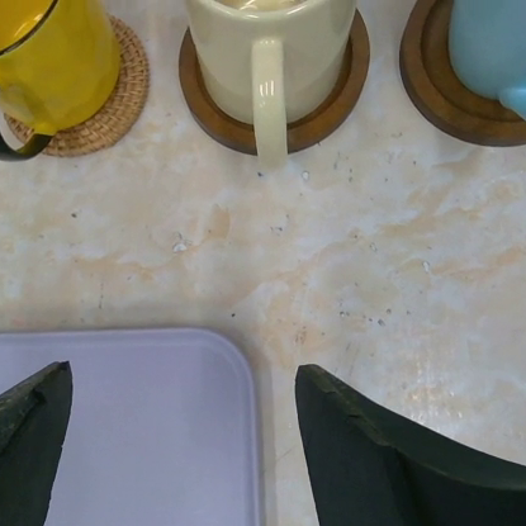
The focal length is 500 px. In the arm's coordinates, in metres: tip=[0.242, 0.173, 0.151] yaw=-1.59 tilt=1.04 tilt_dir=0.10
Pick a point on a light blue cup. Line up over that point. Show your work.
Light blue cup: pixel (513, 47)
Spot straight below the gripper: (233, 379)
Offset right in the picture ≈ 0.130 m
Offset up in the picture ≈ 0.144 m
Picture right, in the arm's axes = (cos(yaw), sin(yaw)) = (cos(-1.59), sin(-1.59)) = (-0.019, -1.000)
Picture up, in the arm's axes = (-sin(yaw), cos(yaw)) = (1.000, -0.019)
Move = offset right × picture right + offset up × picture up = 0.130 × (-0.019, -1.000) + 0.144 × (1.000, -0.019) = (0.142, -0.133) m
Goal = tip + move = (0.242, 0.173) + (0.142, -0.133) = (0.384, 0.040) m
Length of the move = √(0.142² + (-0.133)²) = 0.195 m
Lined up before the move (within 0.02 m)? 0.195 ≥ 0.02, so no
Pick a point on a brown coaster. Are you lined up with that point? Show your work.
Brown coaster: pixel (477, 119)
Spot straight below the gripper: (233, 379)
Offset right in the picture ≈ 0.133 m
Offset up in the picture ≈ 0.139 m
Picture right, in the arm's axes = (cos(yaw), sin(yaw)) = (cos(-1.59), sin(-1.59)) = (-0.019, -1.000)
Picture up, in the arm's axes = (-sin(yaw), cos(yaw)) = (1.000, -0.019)
Move = offset right × picture right + offset up × picture up = 0.133 × (-0.019, -1.000) + 0.139 × (1.000, -0.019) = (0.136, -0.136) m
Goal = tip + move = (0.242, 0.173) + (0.136, -0.136) = (0.378, 0.037) m
Length of the move = √(0.136² + (-0.136)²) = 0.192 m
Lined up (within 0.02 m)? 0.192 ≥ 0.02, so no
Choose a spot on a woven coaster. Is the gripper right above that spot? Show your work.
Woven coaster: pixel (104, 129)
Spot straight below the gripper: (233, 379)
Offset right in the picture ≈ -0.078 m
Offset up in the picture ≈ 0.151 m
Picture right, in the arm's axes = (cos(yaw), sin(yaw)) = (cos(-1.59), sin(-1.59)) = (-0.019, -1.000)
Picture up, in the arm's axes = (-sin(yaw), cos(yaw)) = (1.000, -0.019)
Move = offset right × picture right + offset up × picture up = -0.078 × (-0.019, -1.000) + 0.151 × (1.000, -0.019) = (0.152, 0.075) m
Goal = tip + move = (0.242, 0.173) + (0.152, 0.075) = (0.394, 0.248) m
Length of the move = √(0.152² + 0.075²) = 0.169 m
Lined up (within 0.02 m)? 0.169 ≥ 0.02, so no
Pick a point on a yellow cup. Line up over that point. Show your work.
Yellow cup: pixel (46, 53)
Spot straight below the gripper: (233, 379)
Offset right in the picture ≈ -0.080 m
Offset up in the picture ≈ 0.151 m
Picture right, in the arm's axes = (cos(yaw), sin(yaw)) = (cos(-1.59), sin(-1.59)) = (-0.019, -1.000)
Picture up, in the arm's axes = (-sin(yaw), cos(yaw)) = (1.000, -0.019)
Move = offset right × picture right + offset up × picture up = -0.080 × (-0.019, -1.000) + 0.151 × (1.000, -0.019) = (0.153, 0.077) m
Goal = tip + move = (0.242, 0.173) + (0.153, 0.077) = (0.395, 0.250) m
Length of the move = √(0.153² + 0.077²) = 0.171 m
Lined up before the move (within 0.02 m)? 0.171 ≥ 0.02, so no
